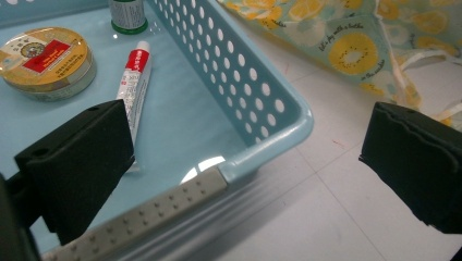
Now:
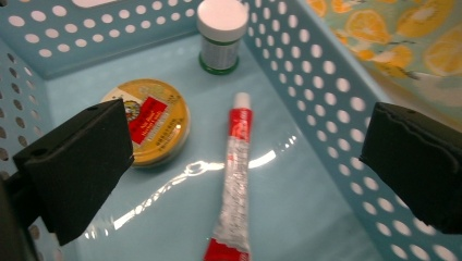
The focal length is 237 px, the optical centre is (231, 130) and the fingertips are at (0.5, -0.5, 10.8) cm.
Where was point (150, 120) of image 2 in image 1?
[52, 56]
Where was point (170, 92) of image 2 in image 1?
[74, 37]
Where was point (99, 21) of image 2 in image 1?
out of view
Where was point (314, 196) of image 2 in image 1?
[202, 118]
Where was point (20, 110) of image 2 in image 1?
out of view
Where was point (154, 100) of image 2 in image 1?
[58, 42]
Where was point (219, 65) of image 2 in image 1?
[126, 24]
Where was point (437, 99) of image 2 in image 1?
[301, 42]
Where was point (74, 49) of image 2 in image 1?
out of view
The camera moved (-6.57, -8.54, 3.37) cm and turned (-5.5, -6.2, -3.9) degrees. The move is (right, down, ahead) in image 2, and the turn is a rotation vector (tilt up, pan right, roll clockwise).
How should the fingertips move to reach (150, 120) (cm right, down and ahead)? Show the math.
Match in image 1: (52, 56)
Lens distortion: small
Without the rotation = (52, 56) rotated by (5.5, 6.2, 3.9) degrees = (90, 26)
Parallax in y = 26 - 120 = -94 px
Pixels from centre = 26 - 130 = -104 px
Depth = (focal length * move down - pixels from centre * move ahead) / parallax = (237 * (-8.54) - (-104) * 3.37) / (-94) = (-2023.98 - (-350.48)) / (-94) = -1673.5 / (-94) = 17.8 cm
Right of the camera = (x - centre x) * depth / focal length = (150 - 231) * 17.8 / 237 = -6.1 cm
Down from the camera = (y - centre y) * depth / focal length = (120 - 130) * 17.8 / 237 = -0.8 cm
Offset = (right, down, depth) - fingertips = (-6.1, -0.8, 17.8) - (0.5, -0.5, 10.8) = (-6.6, -0.3, 7.0) cm
Would the fingertips close on that exact spot? no
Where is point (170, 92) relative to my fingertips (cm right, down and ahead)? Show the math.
Match in image 1: (74, 37)
Lens distortion: small
Without the rotation = (74, 37) rotated by (5.5, 6.2, 3.9) degrees = (110, 7)
Parallax in y = 7 - 92 = -85 px
Pixels from centre = 7 - 130 = -123 px
Depth = (focal length * move down - pixels from centre * move ahead) / parallax = (237 * (-8.54) - (-123) * 3.37) / (-85) = (-2023.98 - (-414.51)) / (-85) = -1609.47 / (-85) = 18.9 cm
Right of the camera = (x - centre x) * depth / focal length = (170 - 231) * 18.9 / 237 = -4.9 cm
Down from the camera = (y - centre y) * depth / focal length = (92 - 130) * 18.9 / 237 = -3.0 cm
Offset = (right, down, depth) - fingertips = (-4.9, -3.0, 18.9) - (0.5, -0.5, 10.8) = (-5.4, -2.5, 8.1) cm
Would the fingertips close on that exact spot? no
